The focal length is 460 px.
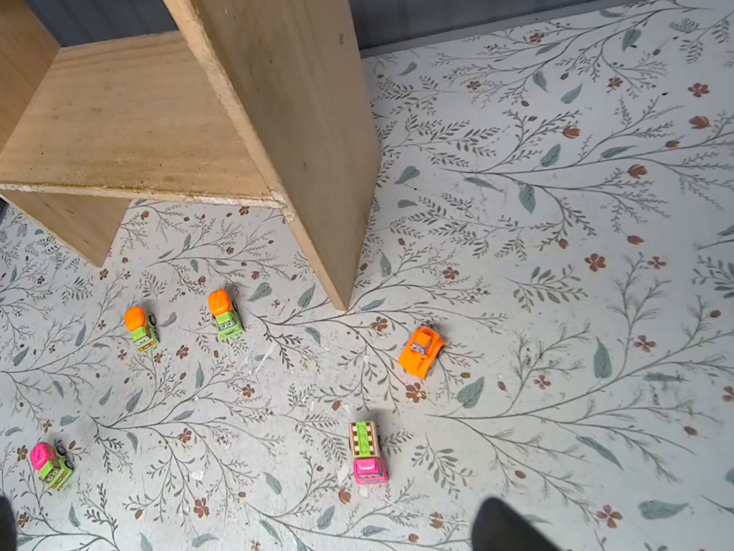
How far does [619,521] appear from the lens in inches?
16.91

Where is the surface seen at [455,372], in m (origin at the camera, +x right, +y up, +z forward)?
(0.079, -0.088, 0.492)

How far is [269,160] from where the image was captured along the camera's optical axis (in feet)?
0.998

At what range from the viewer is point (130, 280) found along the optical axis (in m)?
0.605

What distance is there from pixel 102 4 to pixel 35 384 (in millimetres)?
559

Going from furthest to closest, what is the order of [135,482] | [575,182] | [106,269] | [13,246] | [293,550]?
1. [13,246]
2. [106,269]
3. [575,182]
4. [135,482]
5. [293,550]

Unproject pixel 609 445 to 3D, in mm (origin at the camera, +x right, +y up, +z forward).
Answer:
(189, -131, 452)

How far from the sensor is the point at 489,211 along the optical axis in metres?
0.558

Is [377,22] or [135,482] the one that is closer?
[135,482]

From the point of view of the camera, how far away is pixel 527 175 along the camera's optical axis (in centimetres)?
56.8

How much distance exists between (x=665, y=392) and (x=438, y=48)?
0.460 meters

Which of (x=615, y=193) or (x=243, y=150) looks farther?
(x=615, y=193)

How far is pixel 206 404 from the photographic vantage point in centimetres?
51.4

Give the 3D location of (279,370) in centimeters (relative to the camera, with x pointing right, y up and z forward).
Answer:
(-10.2, -10.1, 51.9)

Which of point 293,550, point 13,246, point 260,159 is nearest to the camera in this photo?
point 260,159

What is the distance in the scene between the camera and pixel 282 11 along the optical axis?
0.974ft

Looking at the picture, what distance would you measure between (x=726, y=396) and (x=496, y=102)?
351 mm

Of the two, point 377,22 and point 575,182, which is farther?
point 377,22

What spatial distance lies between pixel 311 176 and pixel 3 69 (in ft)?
1.307

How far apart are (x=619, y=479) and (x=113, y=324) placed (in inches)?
22.25

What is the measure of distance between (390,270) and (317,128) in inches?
8.18

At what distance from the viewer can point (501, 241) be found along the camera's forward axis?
0.541m

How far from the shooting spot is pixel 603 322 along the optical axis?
49.3 centimetres
